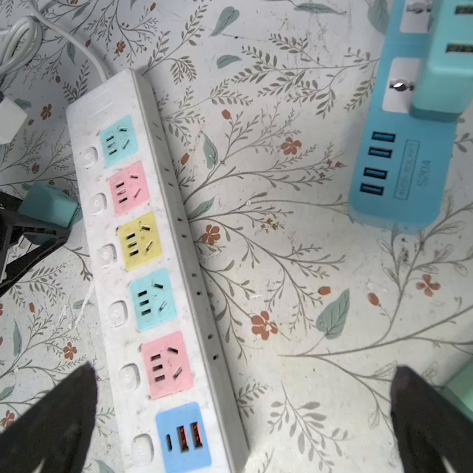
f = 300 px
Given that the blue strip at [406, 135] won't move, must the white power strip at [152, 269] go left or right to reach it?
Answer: right
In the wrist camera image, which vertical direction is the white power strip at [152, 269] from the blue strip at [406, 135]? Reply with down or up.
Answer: down
